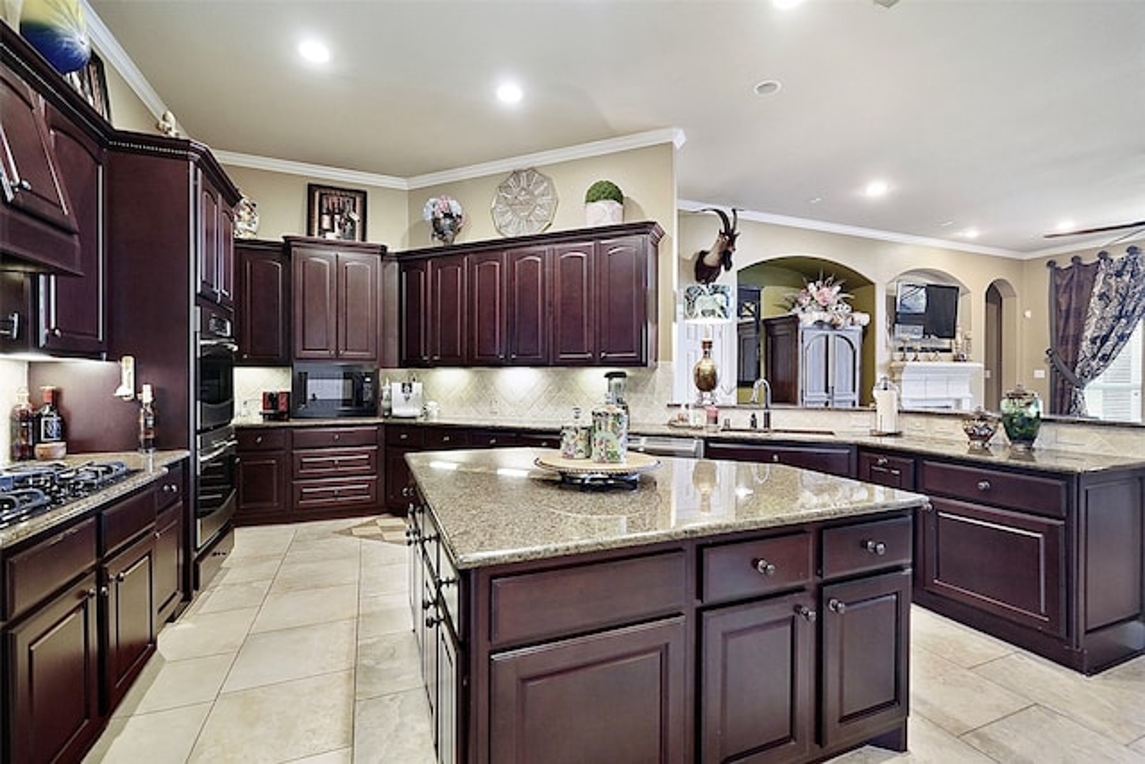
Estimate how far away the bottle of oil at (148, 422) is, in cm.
288.9
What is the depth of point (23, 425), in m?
2.525
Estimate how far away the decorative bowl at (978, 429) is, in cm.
314.8
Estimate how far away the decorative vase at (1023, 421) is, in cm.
303.9
